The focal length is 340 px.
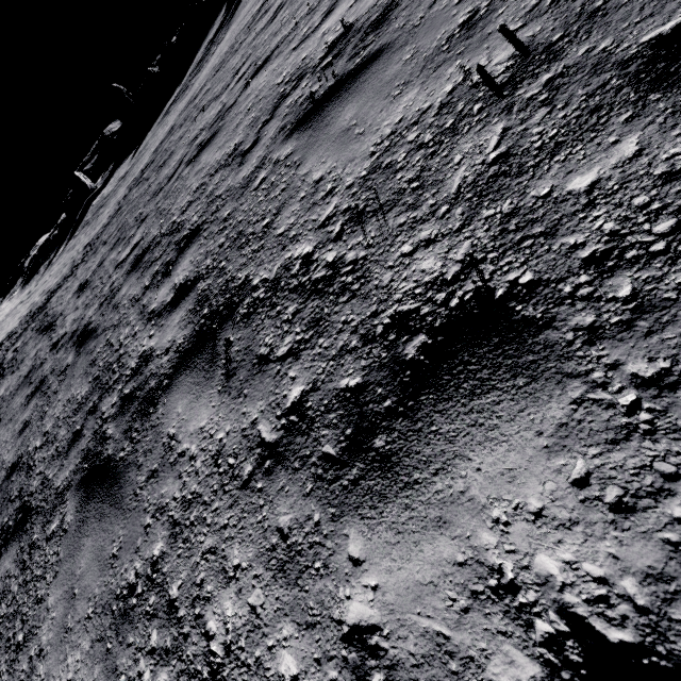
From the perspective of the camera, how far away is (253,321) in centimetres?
241

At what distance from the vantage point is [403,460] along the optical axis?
4.10 feet

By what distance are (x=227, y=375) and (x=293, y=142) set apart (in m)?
2.44

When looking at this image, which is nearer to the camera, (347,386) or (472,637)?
(472,637)

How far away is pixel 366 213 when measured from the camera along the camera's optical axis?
6.71 ft

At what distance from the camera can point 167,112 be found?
2527cm

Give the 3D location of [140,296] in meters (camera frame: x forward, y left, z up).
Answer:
(4.84, 2.83, 0.63)

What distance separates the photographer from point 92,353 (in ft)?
17.7

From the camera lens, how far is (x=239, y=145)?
15.3 ft

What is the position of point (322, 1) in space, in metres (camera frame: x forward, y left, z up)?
(5.12, 0.26, 5.09)

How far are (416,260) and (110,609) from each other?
9.17ft

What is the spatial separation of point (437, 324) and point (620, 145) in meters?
0.88

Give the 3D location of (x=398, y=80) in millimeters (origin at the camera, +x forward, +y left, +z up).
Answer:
(2459, -419, 1879)

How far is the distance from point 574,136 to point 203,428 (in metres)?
2.47

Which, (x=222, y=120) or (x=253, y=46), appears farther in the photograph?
(x=253, y=46)

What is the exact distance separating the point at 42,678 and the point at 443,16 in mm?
5427

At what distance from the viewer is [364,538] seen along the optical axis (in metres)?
1.22

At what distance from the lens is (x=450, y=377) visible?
1.26m

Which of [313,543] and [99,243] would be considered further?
[99,243]

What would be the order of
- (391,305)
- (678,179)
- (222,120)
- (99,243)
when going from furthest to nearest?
1. (99,243)
2. (222,120)
3. (391,305)
4. (678,179)

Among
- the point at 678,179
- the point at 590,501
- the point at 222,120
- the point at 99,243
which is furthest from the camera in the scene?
the point at 99,243

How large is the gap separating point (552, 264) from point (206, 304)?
275 cm

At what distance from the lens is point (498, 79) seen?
69.3 inches
